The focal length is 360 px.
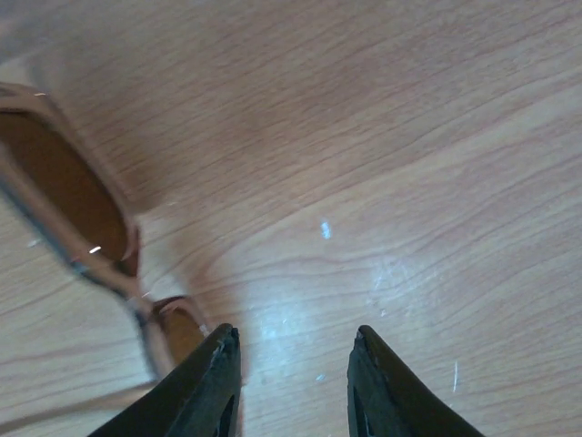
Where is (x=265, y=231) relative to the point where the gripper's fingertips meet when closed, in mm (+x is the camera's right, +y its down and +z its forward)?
(-11, -27, 39)

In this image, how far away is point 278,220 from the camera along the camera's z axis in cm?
13.3

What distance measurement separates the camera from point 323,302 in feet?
0.475

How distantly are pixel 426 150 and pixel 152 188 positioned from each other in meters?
0.099

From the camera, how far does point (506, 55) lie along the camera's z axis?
11.8 cm

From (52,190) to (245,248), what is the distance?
2.57 inches

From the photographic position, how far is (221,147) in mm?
124

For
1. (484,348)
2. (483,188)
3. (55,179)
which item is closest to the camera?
(55,179)

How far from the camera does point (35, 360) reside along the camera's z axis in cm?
14.8

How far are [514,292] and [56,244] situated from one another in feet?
0.558

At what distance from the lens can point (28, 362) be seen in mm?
149

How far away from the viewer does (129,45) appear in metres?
0.113

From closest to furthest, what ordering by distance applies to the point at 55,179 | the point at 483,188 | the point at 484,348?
the point at 55,179
the point at 483,188
the point at 484,348

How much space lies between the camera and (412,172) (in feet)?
0.425

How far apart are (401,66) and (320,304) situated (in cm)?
9.3

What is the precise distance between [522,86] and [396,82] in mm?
45

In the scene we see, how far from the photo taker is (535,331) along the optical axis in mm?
153

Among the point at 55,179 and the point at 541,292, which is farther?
the point at 541,292

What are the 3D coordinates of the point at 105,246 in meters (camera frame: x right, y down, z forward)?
(-0.060, 0.009, 0.114)

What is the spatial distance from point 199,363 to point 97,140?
9.0 centimetres

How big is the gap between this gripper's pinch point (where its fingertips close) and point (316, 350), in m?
0.062

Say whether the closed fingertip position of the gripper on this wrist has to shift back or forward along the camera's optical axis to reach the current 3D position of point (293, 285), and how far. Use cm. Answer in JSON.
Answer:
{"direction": "forward", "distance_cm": 4.6}

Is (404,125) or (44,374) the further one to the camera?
(44,374)

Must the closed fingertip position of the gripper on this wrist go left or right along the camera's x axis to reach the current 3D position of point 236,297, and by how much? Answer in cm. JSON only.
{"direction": "left", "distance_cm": 2.3}

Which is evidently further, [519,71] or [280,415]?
[280,415]

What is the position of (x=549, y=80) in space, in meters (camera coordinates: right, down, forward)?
(0.089, -0.047, 0.121)

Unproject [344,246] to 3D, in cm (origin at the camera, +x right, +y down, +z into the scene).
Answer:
(2.1, 1.1, 13.7)
